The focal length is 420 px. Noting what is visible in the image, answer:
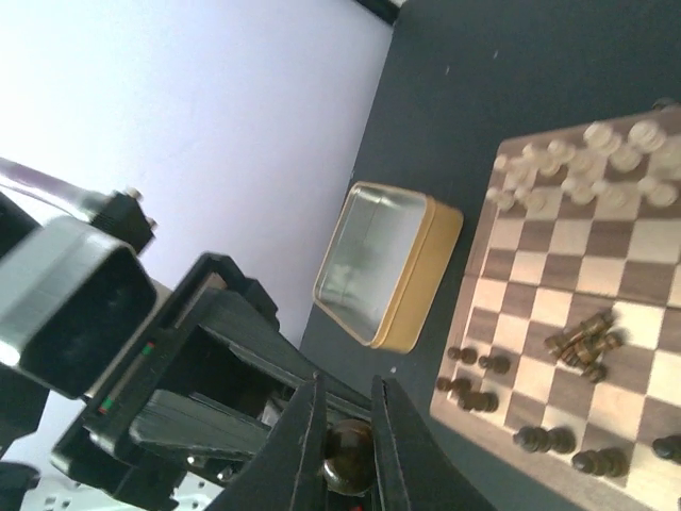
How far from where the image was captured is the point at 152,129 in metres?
0.651

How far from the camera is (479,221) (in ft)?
1.382

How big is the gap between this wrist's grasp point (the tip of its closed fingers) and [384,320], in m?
0.368

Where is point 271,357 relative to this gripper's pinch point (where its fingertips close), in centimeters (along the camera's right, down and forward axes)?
(-2.7, 0.4, 5.9)

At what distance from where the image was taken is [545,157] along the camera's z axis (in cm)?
34.8

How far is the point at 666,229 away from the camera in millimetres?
278

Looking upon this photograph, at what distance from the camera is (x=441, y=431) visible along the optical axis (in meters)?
0.420

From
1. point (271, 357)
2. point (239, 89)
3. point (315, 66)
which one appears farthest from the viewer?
point (315, 66)

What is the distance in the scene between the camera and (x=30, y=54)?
1.875ft

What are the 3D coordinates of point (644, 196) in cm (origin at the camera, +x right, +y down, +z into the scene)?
(22.1, -4.3, 29.5)

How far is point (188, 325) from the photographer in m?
0.164

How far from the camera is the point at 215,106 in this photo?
69.2cm

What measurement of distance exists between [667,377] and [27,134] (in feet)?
2.485

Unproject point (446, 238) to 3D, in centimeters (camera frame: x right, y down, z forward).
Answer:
(12.3, -2.0, 46.7)

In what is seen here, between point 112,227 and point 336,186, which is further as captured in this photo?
point 336,186

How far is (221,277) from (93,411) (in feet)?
0.241

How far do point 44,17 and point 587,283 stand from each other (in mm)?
742

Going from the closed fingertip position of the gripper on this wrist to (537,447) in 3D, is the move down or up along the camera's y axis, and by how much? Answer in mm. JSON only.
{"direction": "down", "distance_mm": 92}

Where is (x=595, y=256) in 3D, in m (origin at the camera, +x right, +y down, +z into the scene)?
(0.196, -0.001, 0.313)

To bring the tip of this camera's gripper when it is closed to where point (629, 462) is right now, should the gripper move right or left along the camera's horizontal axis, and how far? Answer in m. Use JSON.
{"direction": "right", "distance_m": 0.183}

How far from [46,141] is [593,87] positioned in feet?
2.248

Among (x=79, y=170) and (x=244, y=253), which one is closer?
(x=79, y=170)

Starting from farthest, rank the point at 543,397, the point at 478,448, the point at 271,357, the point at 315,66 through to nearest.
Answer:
1. the point at 315,66
2. the point at 478,448
3. the point at 543,397
4. the point at 271,357

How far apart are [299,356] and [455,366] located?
281 millimetres

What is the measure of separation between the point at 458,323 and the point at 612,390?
0.148 meters

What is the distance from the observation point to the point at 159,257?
67.4 cm

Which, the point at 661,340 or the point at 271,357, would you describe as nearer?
the point at 271,357
